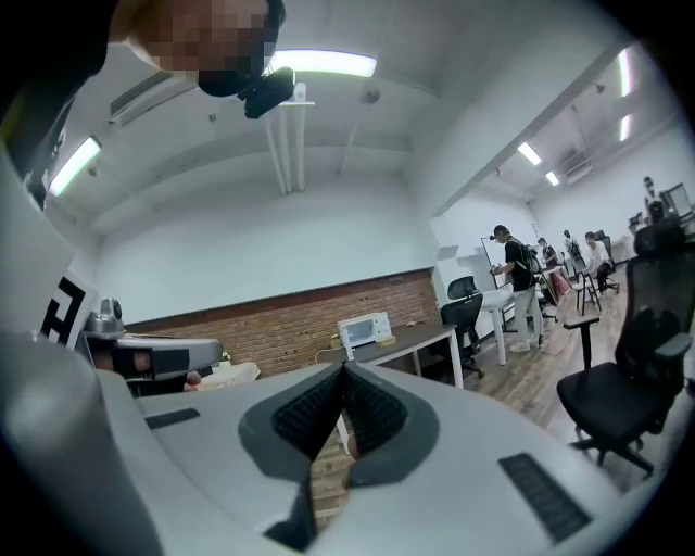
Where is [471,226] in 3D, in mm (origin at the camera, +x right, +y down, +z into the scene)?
(2283, -977, 2468)

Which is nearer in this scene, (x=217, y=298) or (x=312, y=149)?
(x=217, y=298)

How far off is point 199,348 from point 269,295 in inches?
63.99

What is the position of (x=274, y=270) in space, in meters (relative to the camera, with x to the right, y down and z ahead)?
(-0.765, -0.099, 1.665)

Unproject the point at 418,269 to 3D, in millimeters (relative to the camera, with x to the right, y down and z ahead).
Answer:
(970, -138, 2077)

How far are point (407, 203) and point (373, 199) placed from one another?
0.567 metres

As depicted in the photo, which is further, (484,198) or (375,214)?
(484,198)

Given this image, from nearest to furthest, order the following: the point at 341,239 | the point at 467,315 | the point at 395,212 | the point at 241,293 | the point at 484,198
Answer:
the point at 467,315 < the point at 241,293 < the point at 341,239 < the point at 395,212 < the point at 484,198

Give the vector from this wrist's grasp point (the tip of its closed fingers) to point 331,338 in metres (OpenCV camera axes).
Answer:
(-0.137, 0.538, 1.503)

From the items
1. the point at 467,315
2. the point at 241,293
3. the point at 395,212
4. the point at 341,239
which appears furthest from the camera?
the point at 395,212

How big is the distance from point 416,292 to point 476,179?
1558 millimetres

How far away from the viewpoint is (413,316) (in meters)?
2.012

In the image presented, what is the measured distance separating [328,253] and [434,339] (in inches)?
53.40

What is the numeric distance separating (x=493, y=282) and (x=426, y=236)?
161.1 centimetres

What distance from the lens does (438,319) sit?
207.8cm

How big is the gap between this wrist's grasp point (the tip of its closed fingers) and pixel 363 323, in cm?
148.1

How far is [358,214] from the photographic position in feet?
6.628

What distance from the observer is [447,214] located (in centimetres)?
237.2

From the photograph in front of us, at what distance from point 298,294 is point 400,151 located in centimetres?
238.8

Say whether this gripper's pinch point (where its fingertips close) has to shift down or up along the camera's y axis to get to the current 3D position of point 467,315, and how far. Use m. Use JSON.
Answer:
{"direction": "down", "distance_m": 0.286}

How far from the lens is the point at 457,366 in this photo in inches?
46.99

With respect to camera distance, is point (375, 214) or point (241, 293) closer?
point (241, 293)

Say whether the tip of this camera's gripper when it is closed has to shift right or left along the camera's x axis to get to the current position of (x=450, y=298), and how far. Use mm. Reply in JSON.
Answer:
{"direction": "right", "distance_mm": 944}

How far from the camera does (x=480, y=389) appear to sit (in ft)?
3.891

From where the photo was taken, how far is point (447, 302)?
1963 mm

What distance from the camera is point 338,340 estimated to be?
160.4cm

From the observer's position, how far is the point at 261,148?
143.5 cm
